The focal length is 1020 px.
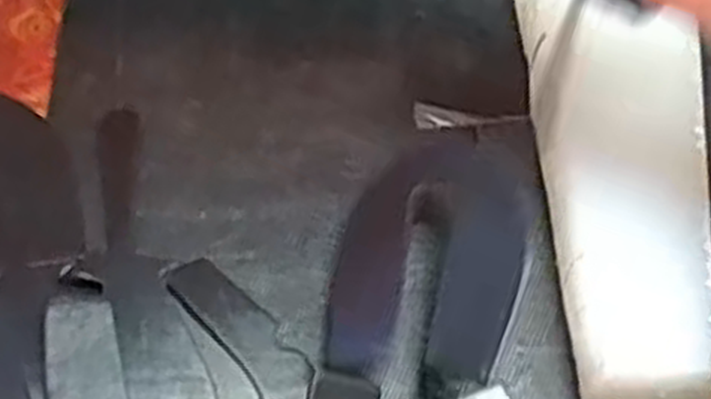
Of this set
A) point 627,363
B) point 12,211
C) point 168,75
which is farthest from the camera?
point 168,75

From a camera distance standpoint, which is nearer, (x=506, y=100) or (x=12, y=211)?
(x=12, y=211)

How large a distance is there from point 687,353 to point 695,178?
0.274 ft

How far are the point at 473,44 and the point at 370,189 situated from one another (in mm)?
107

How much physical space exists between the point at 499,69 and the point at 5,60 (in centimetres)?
24.8

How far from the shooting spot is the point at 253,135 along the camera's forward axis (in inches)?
19.21

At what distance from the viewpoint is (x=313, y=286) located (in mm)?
446

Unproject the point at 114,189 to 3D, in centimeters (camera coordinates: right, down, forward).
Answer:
(-11.0, -0.5, 46.3)

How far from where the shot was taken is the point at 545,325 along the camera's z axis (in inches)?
17.47

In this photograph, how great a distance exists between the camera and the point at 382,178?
0.476 metres

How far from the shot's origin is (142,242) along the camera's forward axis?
44.7cm

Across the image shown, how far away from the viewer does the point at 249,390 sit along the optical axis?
41.5 cm

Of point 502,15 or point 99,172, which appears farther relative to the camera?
point 502,15

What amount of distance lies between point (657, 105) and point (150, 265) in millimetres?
236

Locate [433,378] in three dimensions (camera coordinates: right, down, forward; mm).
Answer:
(33, 76, 431)

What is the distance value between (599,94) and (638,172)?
0.136 ft

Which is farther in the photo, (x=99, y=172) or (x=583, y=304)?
(x=99, y=172)

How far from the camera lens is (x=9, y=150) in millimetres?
464

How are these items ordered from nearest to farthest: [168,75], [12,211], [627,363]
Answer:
[627,363] < [12,211] < [168,75]

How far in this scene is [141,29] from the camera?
20.11 inches

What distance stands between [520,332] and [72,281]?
19.3 cm

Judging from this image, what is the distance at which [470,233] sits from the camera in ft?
1.516

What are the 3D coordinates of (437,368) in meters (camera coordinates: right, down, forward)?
(0.035, 0.071, 0.432)
